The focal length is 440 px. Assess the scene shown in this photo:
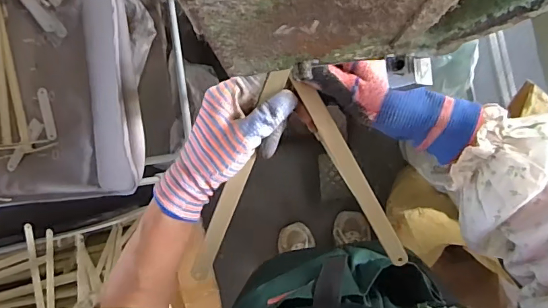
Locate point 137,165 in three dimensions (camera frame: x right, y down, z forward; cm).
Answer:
(-18.9, 1.6, 60.5)

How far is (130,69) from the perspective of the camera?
58.3cm

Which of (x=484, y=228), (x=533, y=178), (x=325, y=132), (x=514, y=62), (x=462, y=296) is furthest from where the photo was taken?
(x=514, y=62)

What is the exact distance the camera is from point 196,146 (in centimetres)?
37.5

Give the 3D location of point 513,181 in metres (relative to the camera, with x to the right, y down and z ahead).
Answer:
(0.181, 0.021, 0.330)

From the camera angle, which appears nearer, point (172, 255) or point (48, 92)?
point (172, 255)

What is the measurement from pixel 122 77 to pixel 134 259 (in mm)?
290

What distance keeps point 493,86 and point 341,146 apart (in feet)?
4.420

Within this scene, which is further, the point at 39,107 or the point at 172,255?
the point at 39,107

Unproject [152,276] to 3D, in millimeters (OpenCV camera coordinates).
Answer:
(-109, 110, 391)

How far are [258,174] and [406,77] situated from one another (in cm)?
123.8

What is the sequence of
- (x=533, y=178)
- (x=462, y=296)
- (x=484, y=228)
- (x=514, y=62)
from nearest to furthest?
(x=533, y=178), (x=484, y=228), (x=462, y=296), (x=514, y=62)

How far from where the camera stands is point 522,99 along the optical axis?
1381 mm

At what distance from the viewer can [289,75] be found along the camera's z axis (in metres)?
0.383

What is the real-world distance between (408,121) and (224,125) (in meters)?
0.152

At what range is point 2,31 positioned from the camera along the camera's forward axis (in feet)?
2.401

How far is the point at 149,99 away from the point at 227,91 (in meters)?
0.271

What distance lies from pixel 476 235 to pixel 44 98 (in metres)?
0.711

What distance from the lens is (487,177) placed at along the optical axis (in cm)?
34.6

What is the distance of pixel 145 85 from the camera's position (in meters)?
0.598

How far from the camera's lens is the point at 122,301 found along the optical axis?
0.384 m

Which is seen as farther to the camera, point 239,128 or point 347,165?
point 347,165

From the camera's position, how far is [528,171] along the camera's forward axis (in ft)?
1.060
